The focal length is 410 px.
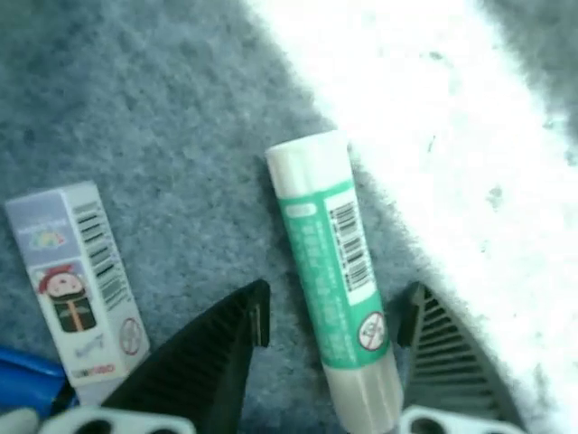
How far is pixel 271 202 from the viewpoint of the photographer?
4.49 inches

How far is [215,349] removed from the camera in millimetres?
94

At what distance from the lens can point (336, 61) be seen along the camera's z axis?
0.350ft

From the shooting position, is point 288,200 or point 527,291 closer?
point 288,200

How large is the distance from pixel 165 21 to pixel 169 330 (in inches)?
3.35

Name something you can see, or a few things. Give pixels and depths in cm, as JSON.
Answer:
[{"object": "green glue stick", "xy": [331, 270], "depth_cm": 10.0}, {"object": "small boxed eraser", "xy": [79, 290], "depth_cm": 10.1}]

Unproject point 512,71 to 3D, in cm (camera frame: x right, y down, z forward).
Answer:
(5.7, -3.9, 10.9)

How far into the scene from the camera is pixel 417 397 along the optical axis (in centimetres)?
8.2

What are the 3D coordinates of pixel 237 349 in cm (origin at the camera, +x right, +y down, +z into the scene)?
(-1.5, 3.2, 9.8)

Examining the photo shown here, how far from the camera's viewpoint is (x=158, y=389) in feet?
0.273

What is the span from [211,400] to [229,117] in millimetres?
69

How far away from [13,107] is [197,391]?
0.087 meters

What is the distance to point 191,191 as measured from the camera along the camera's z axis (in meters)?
0.113

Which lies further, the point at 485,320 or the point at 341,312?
the point at 485,320

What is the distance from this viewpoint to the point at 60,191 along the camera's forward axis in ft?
0.317

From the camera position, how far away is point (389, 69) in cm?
10.7

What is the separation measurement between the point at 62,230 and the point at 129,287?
27 millimetres
